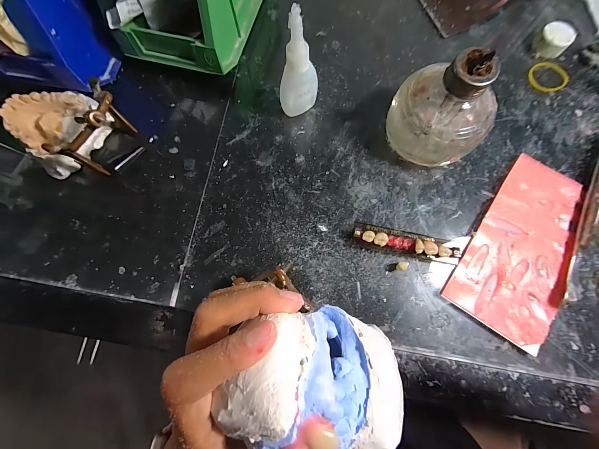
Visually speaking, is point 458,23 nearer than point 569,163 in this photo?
No

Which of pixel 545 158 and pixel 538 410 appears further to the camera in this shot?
pixel 545 158

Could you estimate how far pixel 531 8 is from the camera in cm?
27.9

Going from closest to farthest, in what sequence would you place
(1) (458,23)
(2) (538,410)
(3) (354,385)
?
(3) (354,385) < (2) (538,410) < (1) (458,23)

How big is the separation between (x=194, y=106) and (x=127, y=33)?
75 millimetres

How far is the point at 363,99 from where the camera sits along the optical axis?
0.25 meters

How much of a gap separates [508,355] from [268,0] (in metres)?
0.40

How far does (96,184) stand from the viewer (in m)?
0.24

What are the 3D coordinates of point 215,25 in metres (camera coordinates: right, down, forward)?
(-0.068, -0.162, 0.215)

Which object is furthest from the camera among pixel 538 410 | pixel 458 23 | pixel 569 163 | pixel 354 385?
pixel 458 23

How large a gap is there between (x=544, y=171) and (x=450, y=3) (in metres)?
0.20

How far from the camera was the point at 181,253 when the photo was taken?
0.22 meters

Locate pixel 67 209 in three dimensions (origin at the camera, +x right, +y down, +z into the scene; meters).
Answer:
(-0.202, -0.013, 0.230)

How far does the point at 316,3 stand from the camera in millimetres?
284

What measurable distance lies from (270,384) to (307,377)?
0.67 inches

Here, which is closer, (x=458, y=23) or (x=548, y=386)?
(x=548, y=386)

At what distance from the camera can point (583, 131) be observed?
23.8 cm

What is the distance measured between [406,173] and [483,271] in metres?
0.10

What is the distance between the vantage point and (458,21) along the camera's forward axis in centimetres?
26.8

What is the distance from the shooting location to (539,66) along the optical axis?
256 mm

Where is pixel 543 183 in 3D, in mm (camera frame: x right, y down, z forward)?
(206, -35, 224)

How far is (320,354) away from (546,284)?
7.88 inches

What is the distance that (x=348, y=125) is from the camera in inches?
9.71
